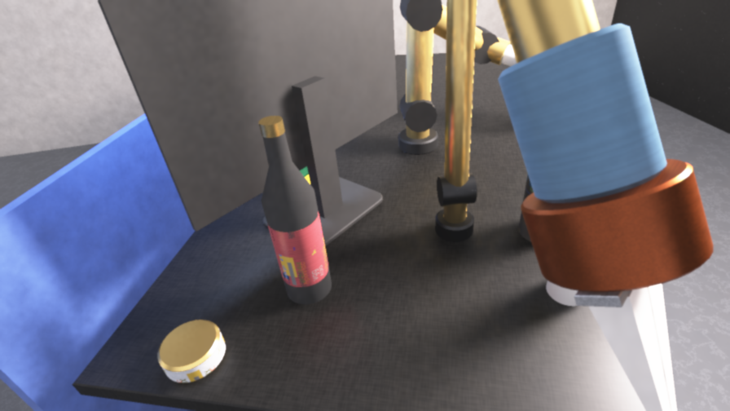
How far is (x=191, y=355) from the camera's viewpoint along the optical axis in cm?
55.1

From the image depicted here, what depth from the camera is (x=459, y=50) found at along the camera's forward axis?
0.577 meters

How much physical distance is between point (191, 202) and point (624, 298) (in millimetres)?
568

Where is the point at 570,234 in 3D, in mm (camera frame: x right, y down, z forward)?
(103, 14, 202)

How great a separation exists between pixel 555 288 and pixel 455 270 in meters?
0.155

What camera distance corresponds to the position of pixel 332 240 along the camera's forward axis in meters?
0.775

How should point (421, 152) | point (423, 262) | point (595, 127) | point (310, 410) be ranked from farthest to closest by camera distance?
point (421, 152) > point (423, 262) > point (310, 410) > point (595, 127)

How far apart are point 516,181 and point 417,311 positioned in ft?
1.402

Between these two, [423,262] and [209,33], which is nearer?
[209,33]

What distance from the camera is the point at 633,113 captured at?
7.48 inches

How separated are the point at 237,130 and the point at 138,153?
0.300 m

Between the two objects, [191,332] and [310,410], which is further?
[191,332]

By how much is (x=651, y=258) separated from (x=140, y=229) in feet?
2.797

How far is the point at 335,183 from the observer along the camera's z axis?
0.813 meters

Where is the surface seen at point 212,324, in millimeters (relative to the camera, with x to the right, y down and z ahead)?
(-223, 173, 593)

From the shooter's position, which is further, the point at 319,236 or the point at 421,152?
the point at 421,152

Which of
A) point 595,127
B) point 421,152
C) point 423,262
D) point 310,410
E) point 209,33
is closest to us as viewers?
point 595,127

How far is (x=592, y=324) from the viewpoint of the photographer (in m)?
0.579

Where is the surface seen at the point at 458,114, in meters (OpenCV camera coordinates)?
(0.144, -0.140, 0.626)

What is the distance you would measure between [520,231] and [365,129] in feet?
1.237

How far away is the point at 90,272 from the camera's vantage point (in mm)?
699

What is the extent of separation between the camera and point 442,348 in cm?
56.7

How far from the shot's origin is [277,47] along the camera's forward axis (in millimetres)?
639
